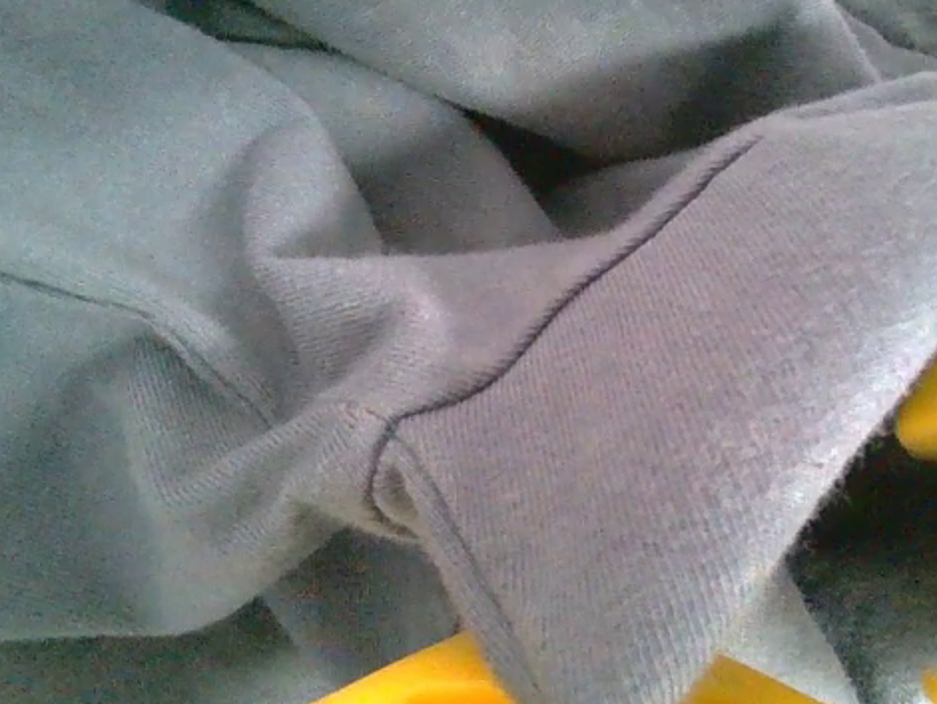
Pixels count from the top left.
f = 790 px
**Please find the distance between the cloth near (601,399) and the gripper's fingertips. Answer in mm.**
40 mm away.

